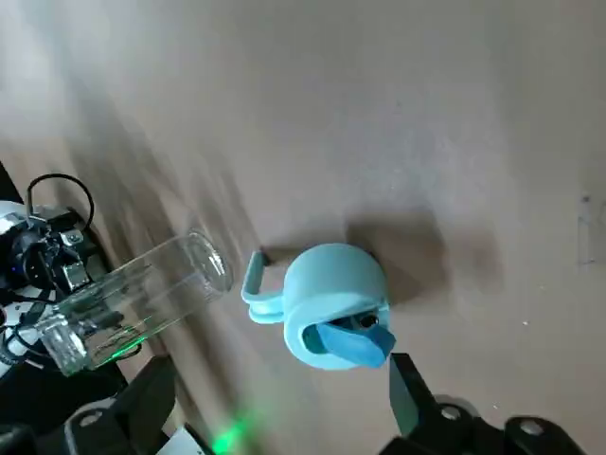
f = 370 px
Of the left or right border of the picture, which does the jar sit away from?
right
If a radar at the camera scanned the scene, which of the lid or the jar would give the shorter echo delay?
the lid
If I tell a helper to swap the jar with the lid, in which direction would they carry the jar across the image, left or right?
right
